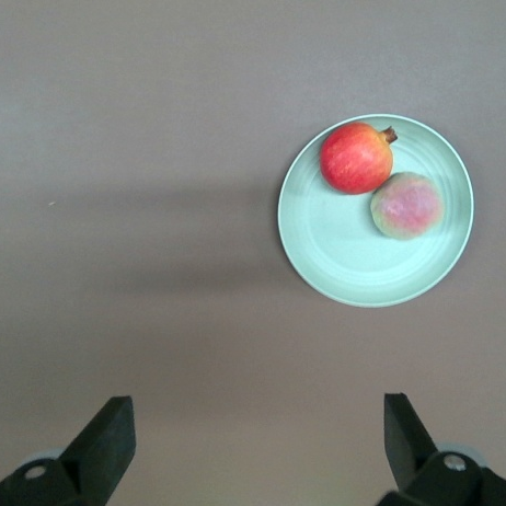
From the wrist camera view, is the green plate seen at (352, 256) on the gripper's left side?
no
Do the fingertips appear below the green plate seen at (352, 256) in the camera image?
yes
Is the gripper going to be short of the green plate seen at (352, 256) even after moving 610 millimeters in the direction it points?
no
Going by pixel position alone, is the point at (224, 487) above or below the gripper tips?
below
